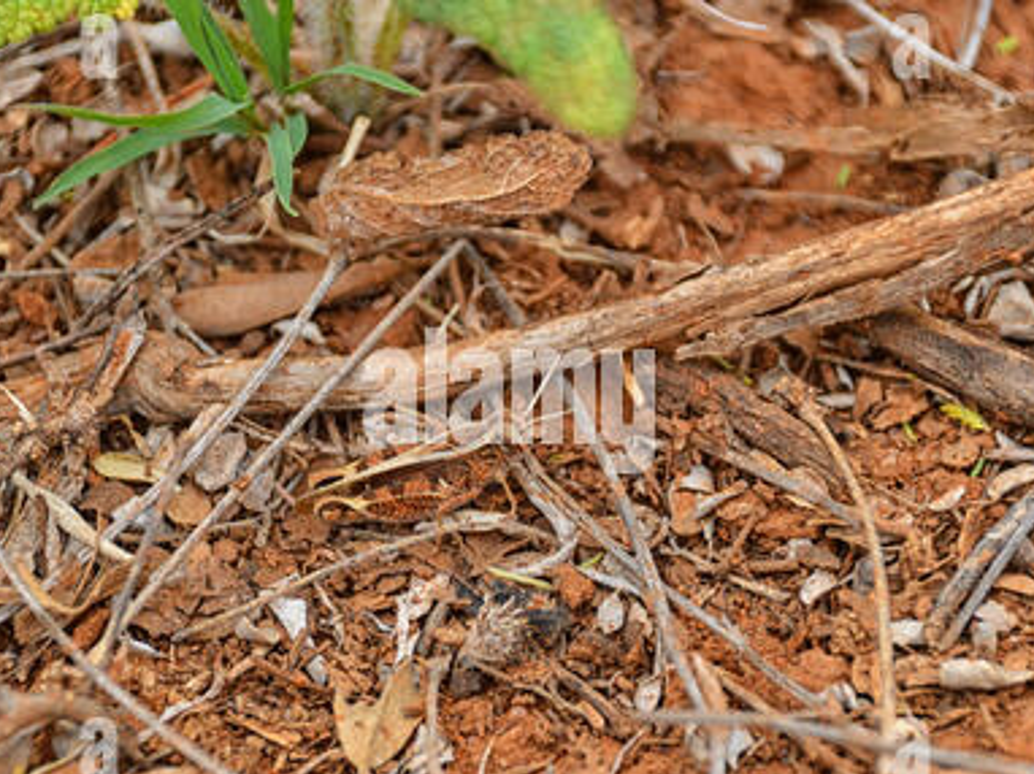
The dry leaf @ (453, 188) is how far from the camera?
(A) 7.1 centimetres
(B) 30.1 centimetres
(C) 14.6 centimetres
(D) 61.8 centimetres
B
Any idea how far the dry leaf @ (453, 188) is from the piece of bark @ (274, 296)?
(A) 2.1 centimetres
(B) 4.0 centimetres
B
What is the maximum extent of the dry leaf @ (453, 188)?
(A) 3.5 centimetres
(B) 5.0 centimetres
B
